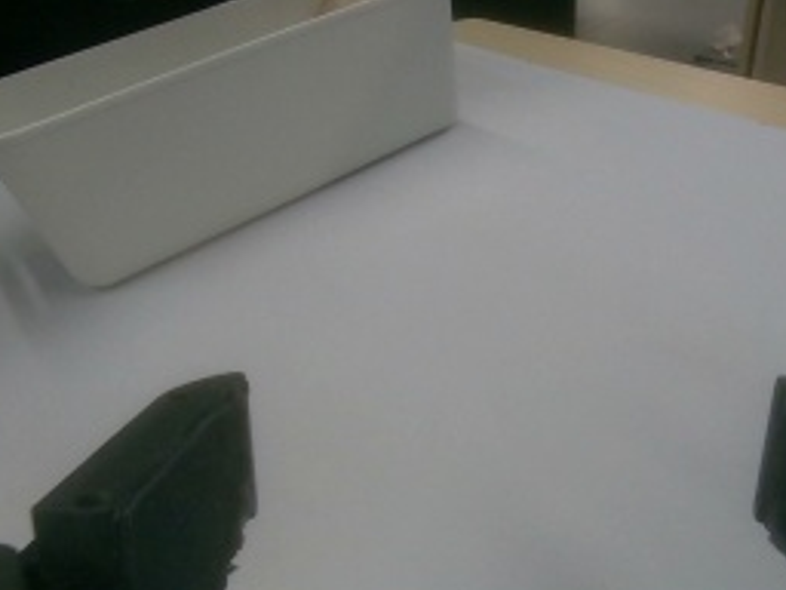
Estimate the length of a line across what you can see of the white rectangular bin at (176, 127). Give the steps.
Real span ≈ 25.6 cm
Edge pixels: (13, 196), (449, 48)
Apparent span = √((449 - 13)² + (196 - 48)²) = 460 px
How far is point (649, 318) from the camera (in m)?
0.29
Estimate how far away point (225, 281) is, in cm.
35.2
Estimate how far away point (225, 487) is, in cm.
8.5
